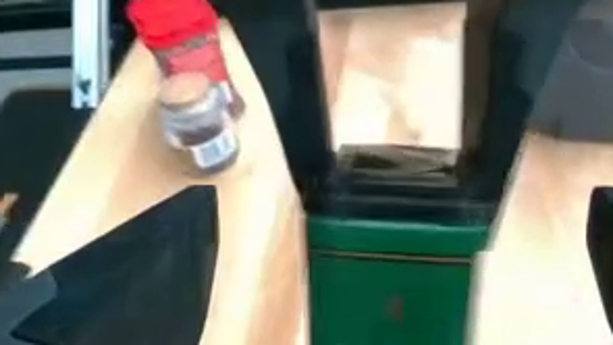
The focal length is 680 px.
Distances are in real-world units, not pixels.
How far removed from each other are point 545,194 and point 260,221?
163mm

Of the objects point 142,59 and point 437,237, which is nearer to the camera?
point 437,237

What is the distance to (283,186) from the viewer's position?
42.0cm

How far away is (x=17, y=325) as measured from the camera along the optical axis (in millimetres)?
65

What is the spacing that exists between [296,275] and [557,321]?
134 mm

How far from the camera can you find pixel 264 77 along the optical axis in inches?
5.50

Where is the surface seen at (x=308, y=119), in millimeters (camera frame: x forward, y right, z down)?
(143, 1, -11)

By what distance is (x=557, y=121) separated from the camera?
387 millimetres

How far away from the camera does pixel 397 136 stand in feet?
1.414

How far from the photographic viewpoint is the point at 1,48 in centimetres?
229.1

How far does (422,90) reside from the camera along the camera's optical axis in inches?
17.90

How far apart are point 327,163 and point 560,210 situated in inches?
10.19

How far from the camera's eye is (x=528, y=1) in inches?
5.12

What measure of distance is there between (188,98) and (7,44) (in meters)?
2.142

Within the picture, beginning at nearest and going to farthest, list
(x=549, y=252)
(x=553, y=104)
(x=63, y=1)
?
1. (x=549, y=252)
2. (x=553, y=104)
3. (x=63, y=1)

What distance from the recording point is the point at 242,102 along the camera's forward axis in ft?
1.552

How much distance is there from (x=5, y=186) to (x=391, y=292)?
5.968 feet

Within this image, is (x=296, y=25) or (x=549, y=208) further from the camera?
(x=549, y=208)

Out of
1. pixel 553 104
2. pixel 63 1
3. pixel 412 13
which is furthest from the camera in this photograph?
pixel 63 1

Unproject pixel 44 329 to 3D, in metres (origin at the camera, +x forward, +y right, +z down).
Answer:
(0.065, -0.024, 0.014)

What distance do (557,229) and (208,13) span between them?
24.3 cm

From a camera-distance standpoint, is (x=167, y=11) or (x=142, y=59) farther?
(x=142, y=59)

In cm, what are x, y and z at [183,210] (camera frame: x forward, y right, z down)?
(9.4, -1.6, 0.5)
